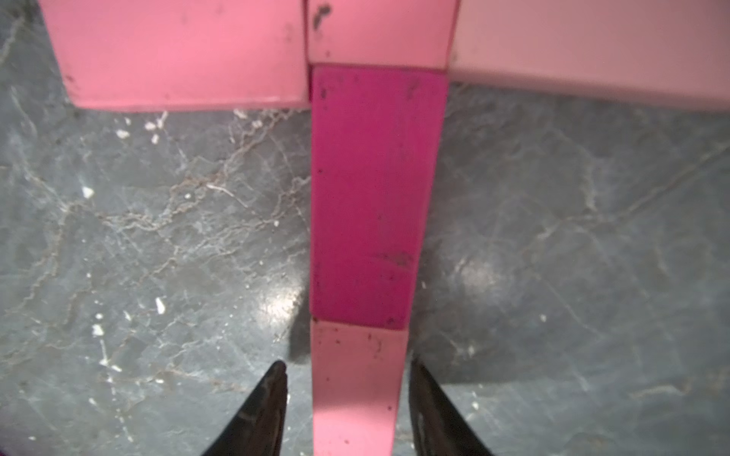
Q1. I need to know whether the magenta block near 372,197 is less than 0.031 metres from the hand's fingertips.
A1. No

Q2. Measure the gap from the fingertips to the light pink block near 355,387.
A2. Approximately 15 millimetres.

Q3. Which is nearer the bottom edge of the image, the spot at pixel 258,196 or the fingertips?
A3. The fingertips.

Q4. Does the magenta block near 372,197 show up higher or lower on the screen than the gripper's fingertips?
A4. Higher.

